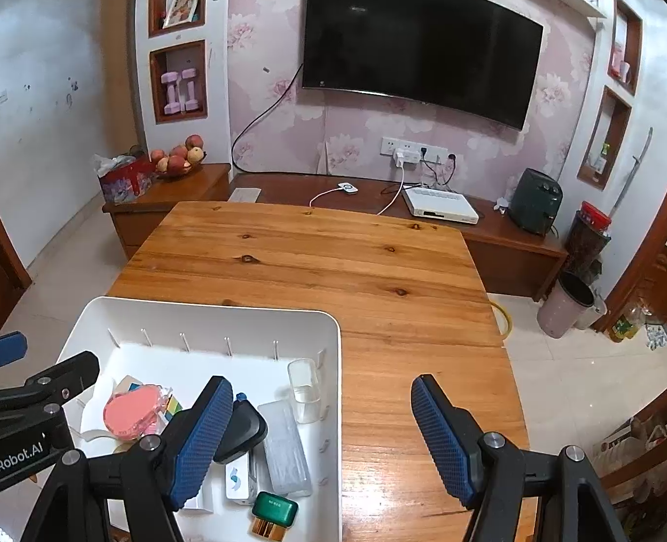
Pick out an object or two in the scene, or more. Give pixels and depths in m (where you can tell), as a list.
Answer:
- pink oval case (130, 417): 0.209 m
- low wooden cabinet (490, 243): 1.243 m
- green-capped bottle (275, 514): 0.192 m
- wooden table (319, 258): 0.521 m
- black clamshell case (242, 430): 0.215 m
- television (416, 41)

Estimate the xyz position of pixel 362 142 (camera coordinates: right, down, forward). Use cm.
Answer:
(14.3, -62.9, 138.1)

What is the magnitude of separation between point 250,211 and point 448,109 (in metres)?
1.156

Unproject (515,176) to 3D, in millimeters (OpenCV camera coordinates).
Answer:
(1019, -551, 1421)

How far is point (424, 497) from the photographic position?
24.0 centimetres

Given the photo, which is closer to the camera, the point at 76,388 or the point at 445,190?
the point at 76,388

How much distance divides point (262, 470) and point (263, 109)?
1.430 metres

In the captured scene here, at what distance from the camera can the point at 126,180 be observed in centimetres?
95.6

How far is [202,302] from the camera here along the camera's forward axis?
1.379ft

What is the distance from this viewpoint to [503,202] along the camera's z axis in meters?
1.490

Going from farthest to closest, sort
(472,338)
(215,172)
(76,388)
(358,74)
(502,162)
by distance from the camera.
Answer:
1. (502,162)
2. (215,172)
3. (358,74)
4. (472,338)
5. (76,388)

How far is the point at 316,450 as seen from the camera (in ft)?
0.903

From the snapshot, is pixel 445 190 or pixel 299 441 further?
pixel 445 190

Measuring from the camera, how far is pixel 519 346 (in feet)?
4.039

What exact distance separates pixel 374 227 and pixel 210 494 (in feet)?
1.778

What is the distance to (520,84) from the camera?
1030mm

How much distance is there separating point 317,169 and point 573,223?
146.3 centimetres

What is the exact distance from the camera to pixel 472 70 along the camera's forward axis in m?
1.036
